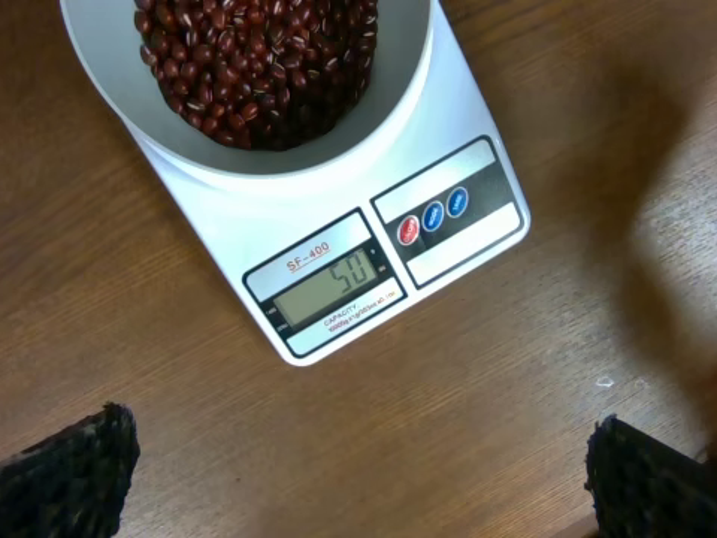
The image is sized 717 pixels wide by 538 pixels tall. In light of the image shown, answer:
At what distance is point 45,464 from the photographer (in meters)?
0.071

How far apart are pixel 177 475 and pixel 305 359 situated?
4.16 inches

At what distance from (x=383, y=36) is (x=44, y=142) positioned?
0.171 meters

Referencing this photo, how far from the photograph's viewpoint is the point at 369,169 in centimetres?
23.6

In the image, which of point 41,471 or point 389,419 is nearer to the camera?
point 41,471

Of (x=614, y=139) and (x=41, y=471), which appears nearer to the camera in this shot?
(x=41, y=471)

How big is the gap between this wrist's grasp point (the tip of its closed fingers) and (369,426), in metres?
0.201

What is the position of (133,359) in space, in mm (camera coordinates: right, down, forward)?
(-120, 48, 263)

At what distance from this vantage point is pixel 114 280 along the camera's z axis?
0.254 m

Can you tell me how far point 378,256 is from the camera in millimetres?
248

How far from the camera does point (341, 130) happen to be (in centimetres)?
19.6

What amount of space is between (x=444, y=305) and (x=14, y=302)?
0.227 m

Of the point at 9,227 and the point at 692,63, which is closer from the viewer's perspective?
the point at 9,227

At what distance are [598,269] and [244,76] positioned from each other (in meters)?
0.224

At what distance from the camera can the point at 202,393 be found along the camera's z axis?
271mm

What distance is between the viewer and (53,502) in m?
0.073

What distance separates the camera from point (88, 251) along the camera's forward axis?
250mm

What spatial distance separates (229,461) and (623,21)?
0.331 m

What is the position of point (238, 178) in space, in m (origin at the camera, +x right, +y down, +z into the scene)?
(-0.041, -0.031, 0.167)

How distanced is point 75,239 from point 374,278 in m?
0.152

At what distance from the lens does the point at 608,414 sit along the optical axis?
0.307m

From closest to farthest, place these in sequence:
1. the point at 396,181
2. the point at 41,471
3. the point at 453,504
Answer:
the point at 41,471 → the point at 396,181 → the point at 453,504

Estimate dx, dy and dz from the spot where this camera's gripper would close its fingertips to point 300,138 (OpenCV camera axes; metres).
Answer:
(-0.026, -0.089, 0.111)

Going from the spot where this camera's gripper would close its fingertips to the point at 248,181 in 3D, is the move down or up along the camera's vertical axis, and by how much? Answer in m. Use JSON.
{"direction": "up", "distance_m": 0.064}

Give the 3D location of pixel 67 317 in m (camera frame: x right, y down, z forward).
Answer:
(-0.151, 0.025, 0.254)

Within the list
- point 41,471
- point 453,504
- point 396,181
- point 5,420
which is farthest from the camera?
point 453,504

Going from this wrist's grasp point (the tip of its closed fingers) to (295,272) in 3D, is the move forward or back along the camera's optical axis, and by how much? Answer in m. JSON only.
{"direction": "forward", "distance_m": 0.148}
